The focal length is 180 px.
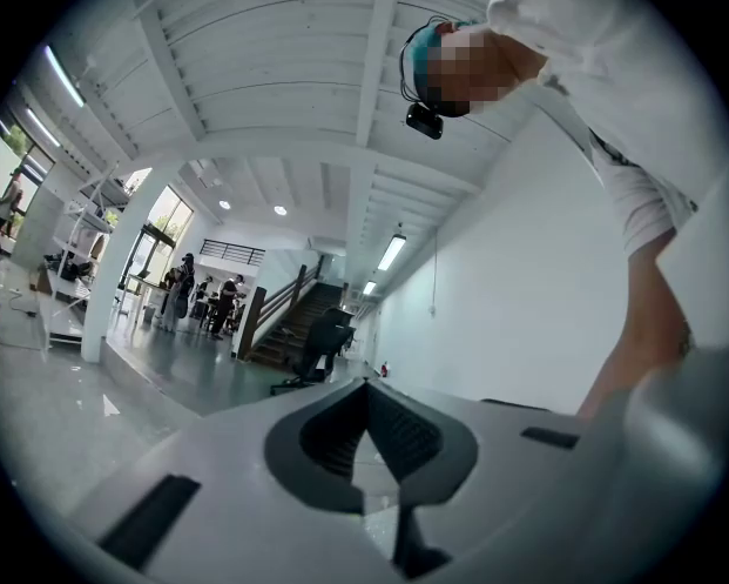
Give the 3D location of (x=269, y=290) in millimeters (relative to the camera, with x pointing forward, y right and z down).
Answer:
(3235, -1858, -22)

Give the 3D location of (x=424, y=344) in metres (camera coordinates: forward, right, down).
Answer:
(2.180, 0.776, 0.689)

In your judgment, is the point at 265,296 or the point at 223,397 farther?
the point at 265,296

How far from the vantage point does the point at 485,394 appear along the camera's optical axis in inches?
39.40

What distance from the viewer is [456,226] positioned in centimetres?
192.0

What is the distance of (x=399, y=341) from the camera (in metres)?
3.171

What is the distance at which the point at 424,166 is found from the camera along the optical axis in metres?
1.393

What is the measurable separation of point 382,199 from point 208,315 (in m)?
5.269

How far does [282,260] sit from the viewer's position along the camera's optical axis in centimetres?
352.4

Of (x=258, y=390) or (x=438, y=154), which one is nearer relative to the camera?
(x=438, y=154)

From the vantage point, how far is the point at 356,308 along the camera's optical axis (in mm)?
5342

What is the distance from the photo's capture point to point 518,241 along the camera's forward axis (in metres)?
0.976

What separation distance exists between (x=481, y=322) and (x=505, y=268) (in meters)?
0.456

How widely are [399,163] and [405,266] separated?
251.3cm

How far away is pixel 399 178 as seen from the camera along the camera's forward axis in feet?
5.895

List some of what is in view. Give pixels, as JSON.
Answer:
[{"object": "staircase", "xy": [287, 324]}]

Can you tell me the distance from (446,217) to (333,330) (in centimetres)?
206.2

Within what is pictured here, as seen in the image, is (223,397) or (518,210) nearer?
(518,210)
